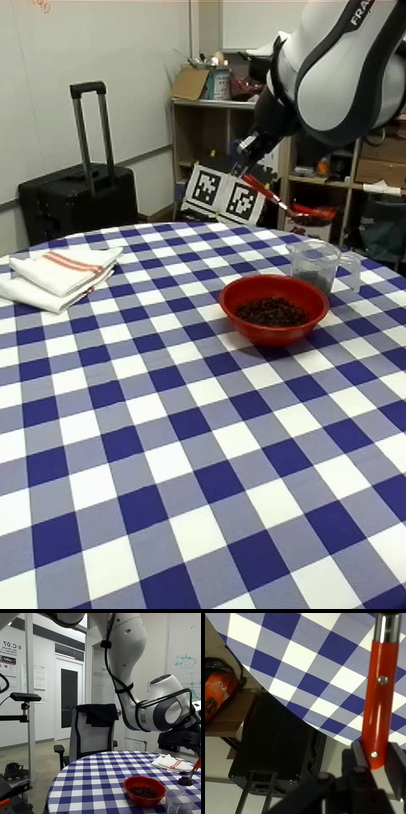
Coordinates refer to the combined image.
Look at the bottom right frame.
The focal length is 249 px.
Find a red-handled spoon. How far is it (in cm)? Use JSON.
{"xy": [380, 697], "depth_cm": 14.8}
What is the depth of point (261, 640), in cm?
34.6
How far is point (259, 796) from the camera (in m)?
1.437
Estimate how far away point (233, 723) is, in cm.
139.3
